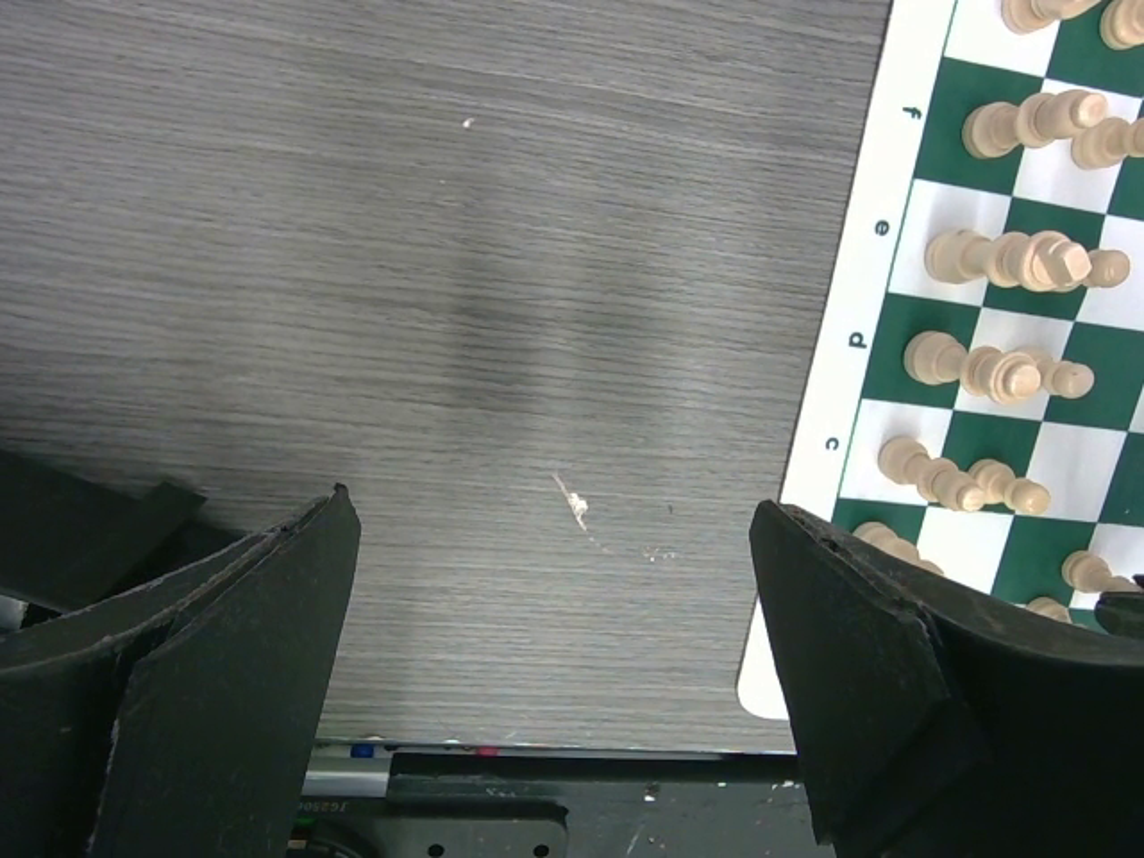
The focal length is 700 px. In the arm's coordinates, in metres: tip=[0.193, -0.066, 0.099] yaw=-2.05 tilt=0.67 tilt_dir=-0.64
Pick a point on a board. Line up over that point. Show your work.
Board: pixel (951, 54)
Spot straight below the gripper: (527, 430)
Error right in the picture ~ 0.135 m
Error up in the picture ~ 0.120 m
Picture right, in the arm's axes = (cos(yaw), sin(yaw)) = (cos(-2.05), sin(-2.05)) = (-0.461, -0.887)
Picture up, in the arm's axes = (-sin(yaw), cos(yaw)) = (0.887, -0.461)
Move = error right * picture right + error up * picture up = 0.135 * (-0.461, -0.887) + 0.120 * (0.887, -0.461) = (0.044, -0.175) m
Target = tip + move = (0.193, -0.066) + (0.044, -0.175) = (0.237, -0.241) m
Length of the move = sqrt(0.044**2 + (-0.175)**2) = 0.180 m
Already lined up (within 0.02 m)? 0.180 >= 0.02, so no
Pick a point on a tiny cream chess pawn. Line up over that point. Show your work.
Tiny cream chess pawn: pixel (903, 460)
Spot straight below the gripper: (527, 430)
Error right in the picture ~ 0.130 m
Error up in the picture ~ -0.012 m
Picture right, in the arm's axes = (cos(yaw), sin(yaw)) = (cos(-2.05), sin(-2.05)) = (-0.461, -0.887)
Picture up, in the arm's axes = (-sin(yaw), cos(yaw)) = (0.887, -0.461)
Move = error right * picture right + error up * picture up = 0.130 * (-0.461, -0.887) + (-0.012) * (0.887, -0.461) = (-0.071, -0.110) m
Target = tip + move = (0.193, -0.066) + (-0.071, -0.110) = (0.122, -0.176) m
Length of the move = sqrt((-0.071)**2 + (-0.110)**2) = 0.131 m
Already lined up (within 0.02 m)? 0.131 >= 0.02, so no
